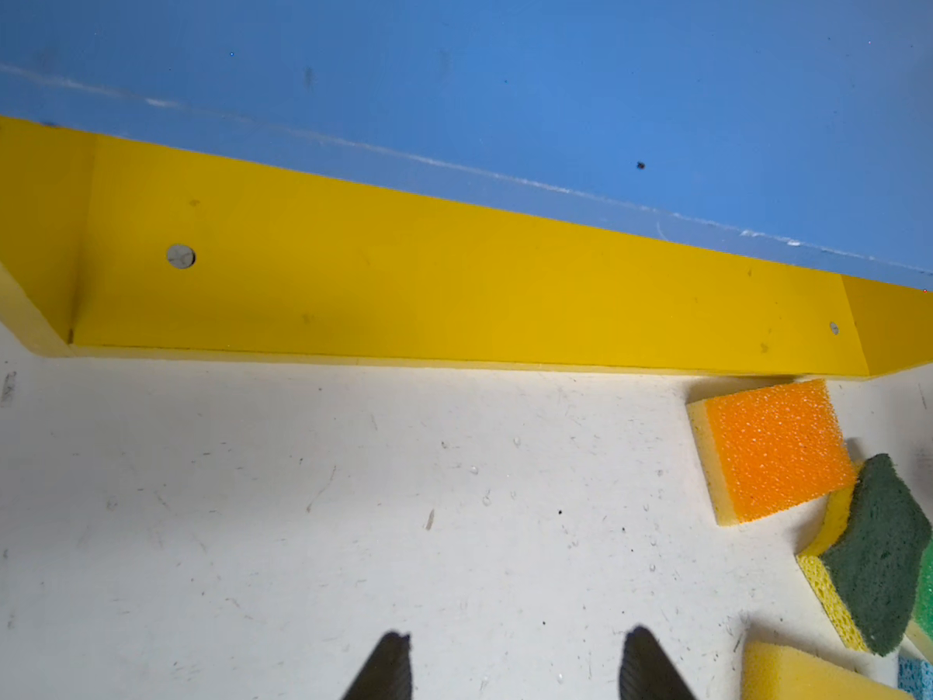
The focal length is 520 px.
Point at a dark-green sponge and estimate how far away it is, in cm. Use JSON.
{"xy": [871, 563], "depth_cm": 32.9}
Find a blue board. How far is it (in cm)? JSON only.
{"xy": [473, 51], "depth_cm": 12.8}
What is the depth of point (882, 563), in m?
0.33
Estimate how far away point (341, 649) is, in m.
0.20
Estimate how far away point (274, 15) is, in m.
0.11
